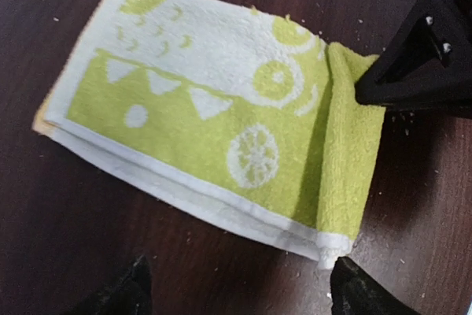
In which lateral direction, left or right, does the towel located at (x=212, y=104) sit relative to the gripper? left
Give the along-axis distance from the fingertip plane to the towel. roughly 8.5 centimeters
How far is the towel displaced vertically from the end effector's aim, in the end effector frame? 4.0 centimeters up
